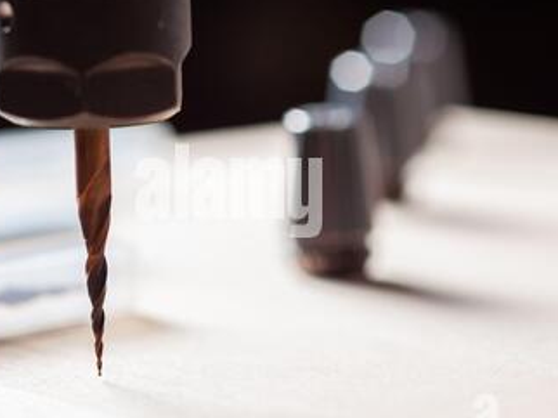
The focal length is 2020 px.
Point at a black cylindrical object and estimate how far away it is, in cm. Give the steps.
Pixel: (335, 186)
Edge pixels: (330, 104), (338, 274)
Span in pixels = sqrt((338 - 330)**2 + (274 - 104)**2) = 170 px
Real span ~ 1.9 cm
Distance = focal length * real span / span in pixels = 2020 * 1.9 / 170 = 22.6 cm
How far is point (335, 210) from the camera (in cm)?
22.2
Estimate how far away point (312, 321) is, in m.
0.206
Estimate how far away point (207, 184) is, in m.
0.264
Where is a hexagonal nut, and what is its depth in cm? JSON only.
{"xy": [89, 92], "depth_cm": 17.1}
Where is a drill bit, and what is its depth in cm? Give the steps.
Pixel: (94, 219)
Edge pixels: (92, 130), (99, 375)
Span in pixels = sqrt((99 - 92)**2 + (375 - 130)**2) = 245 px
Real span ~ 2.1 cm
Distance = focal length * real span / span in pixels = 2020 * 2.1 / 245 = 17.3 cm
